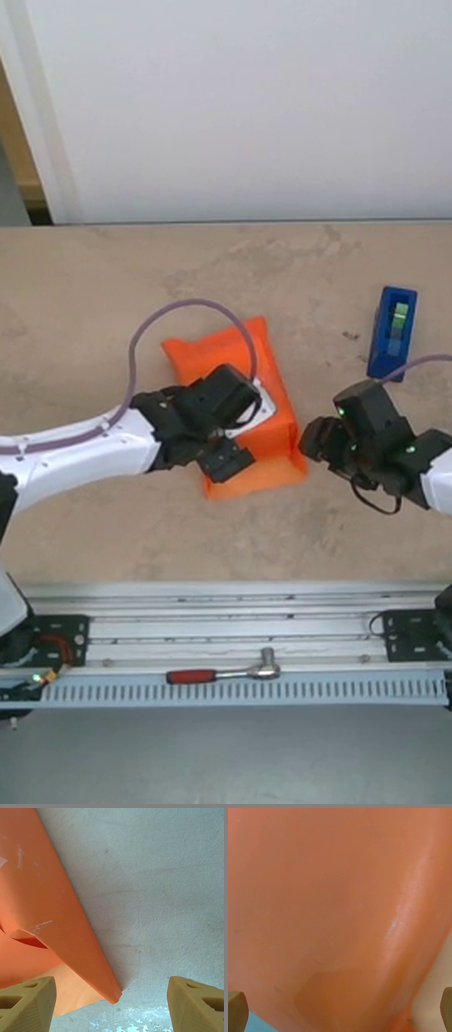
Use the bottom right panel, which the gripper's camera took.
1. Work out how far left or right the paper near x=331, y=902 is from the claw.
left: 0.5 cm
2. In this picture, how far from the camera is the paper near x=331, y=902?
about 9.6 cm
3. Relative to the claw's center line in the wrist camera, how far up or down is the paper near x=331, y=902?
up: 3.8 cm
